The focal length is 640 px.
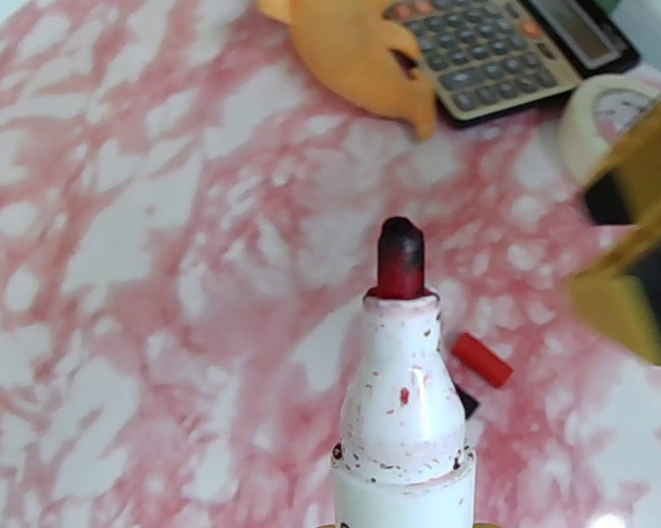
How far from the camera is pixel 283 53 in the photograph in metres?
0.498

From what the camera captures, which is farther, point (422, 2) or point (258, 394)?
point (422, 2)

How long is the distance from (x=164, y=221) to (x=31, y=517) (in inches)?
8.20

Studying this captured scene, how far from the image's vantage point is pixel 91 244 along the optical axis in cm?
40.3

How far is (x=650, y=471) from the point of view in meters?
0.351

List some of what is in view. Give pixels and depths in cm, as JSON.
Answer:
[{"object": "white marker pen", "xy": [403, 479], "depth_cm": 6.0}]

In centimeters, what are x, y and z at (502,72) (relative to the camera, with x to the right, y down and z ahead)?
(13.3, -15.0, 47.9)

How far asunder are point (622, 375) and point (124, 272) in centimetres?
32.6

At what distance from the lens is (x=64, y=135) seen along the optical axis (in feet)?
1.455

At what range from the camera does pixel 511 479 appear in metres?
0.347

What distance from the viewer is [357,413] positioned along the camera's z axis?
6.2 centimetres

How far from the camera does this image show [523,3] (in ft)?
1.708

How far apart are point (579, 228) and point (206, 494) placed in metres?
0.308

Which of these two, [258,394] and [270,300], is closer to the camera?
[258,394]

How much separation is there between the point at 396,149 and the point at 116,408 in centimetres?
26.2

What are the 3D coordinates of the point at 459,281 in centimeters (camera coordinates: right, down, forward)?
(8.2, 1.2, 40.9)

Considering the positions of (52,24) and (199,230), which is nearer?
(199,230)

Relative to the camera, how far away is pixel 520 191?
0.448m
